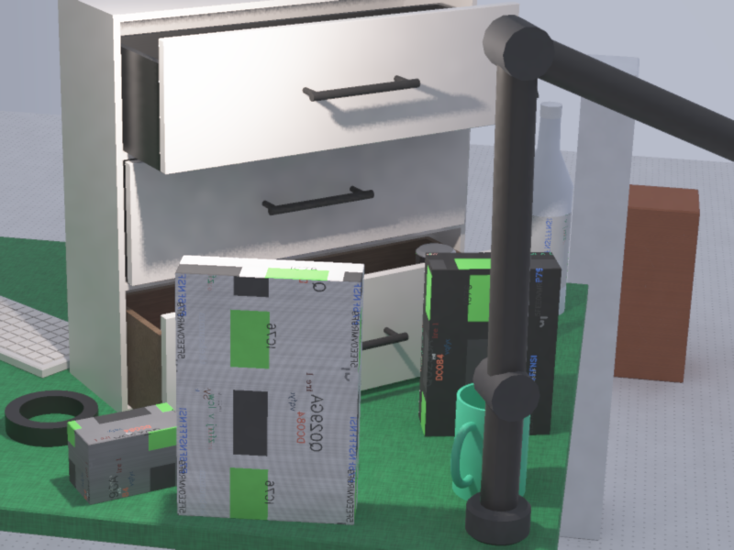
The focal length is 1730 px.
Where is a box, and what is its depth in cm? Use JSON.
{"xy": [123, 453], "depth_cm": 188.4}
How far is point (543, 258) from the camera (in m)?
2.045
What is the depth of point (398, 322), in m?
2.171
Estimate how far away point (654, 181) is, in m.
6.353
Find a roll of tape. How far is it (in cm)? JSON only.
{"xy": [43, 406], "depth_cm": 209.5}
